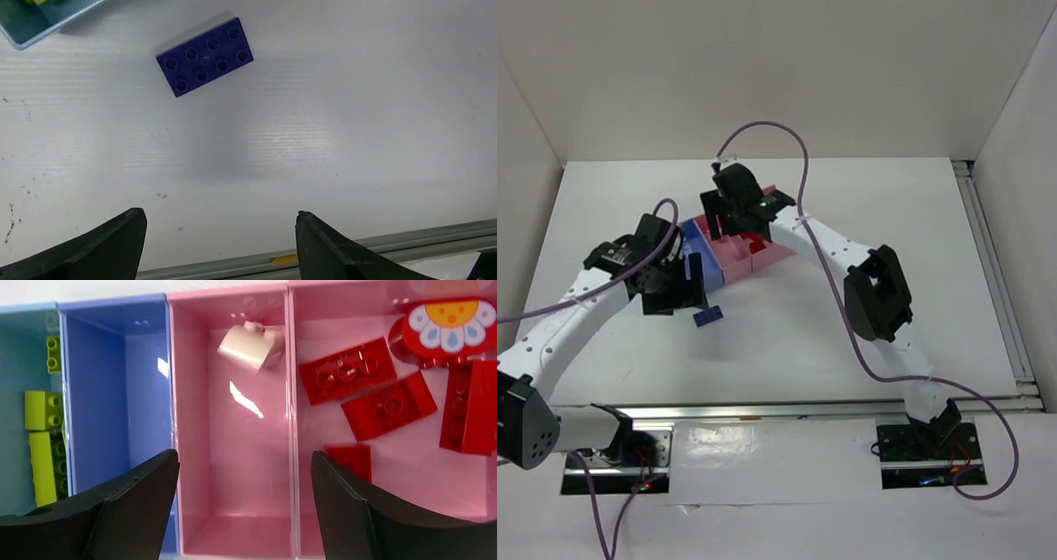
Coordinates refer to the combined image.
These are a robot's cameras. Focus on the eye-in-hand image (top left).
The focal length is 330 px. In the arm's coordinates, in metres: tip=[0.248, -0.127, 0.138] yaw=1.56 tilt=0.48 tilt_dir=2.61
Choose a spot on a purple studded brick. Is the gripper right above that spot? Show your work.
Purple studded brick: pixel (205, 58)
Where the gripper would land: (183, 129)
Offset right in the image ≈ 0.017 m
Offset up in the image ≈ 0.055 m
Image right, in the arm's axes = (cos(yaw), sin(yaw)) = (cos(1.56), sin(1.56)) = (0.011, 1.000)
Image up, in the arm's axes = (-sin(yaw), cos(yaw)) = (-1.000, 0.011)
Move = offset right × image right + offset up × image up = 0.017 × (0.011, 1.000) + 0.055 × (-1.000, 0.011) = (-0.055, 0.018) m
Goal = tip + move = (0.248, -0.127) + (-0.055, 0.018) = (0.193, -0.109) m
Length of the move = √((-0.055)² + 0.018²) = 0.058 m
Lined up (within 0.02 m)? 0.058 ≥ 0.02, so no
